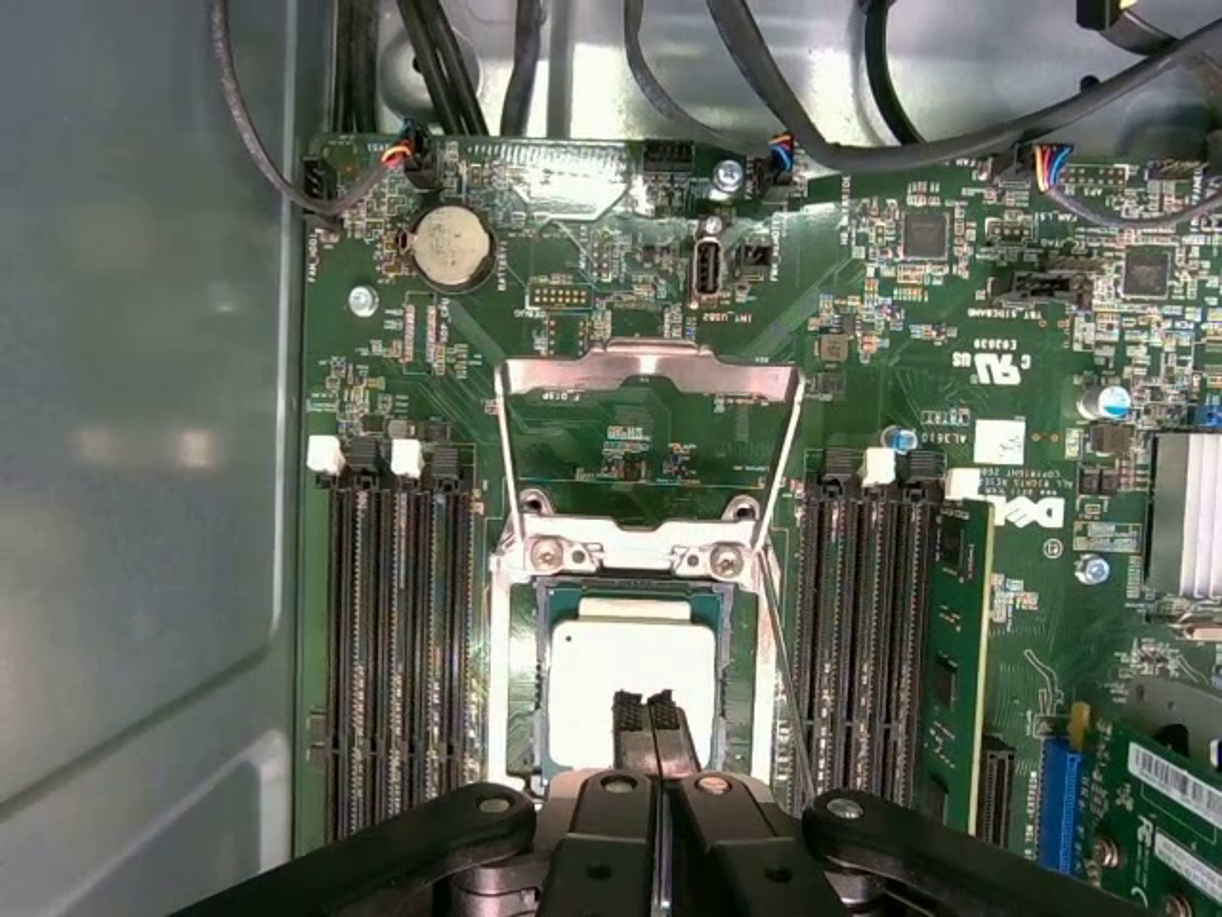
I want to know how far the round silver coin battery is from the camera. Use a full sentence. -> The distance between the lens and the round silver coin battery is 7.6 inches.
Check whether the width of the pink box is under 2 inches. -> I'd need a view that shows the pink box, and this one doesn't.
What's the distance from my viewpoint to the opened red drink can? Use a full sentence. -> I'd need a view that shows the opened red drink can, and this one doesn't.
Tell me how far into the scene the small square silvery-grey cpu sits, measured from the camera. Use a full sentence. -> Looking through the camera, the small square silvery-grey cpu is about 7.7 inches away.
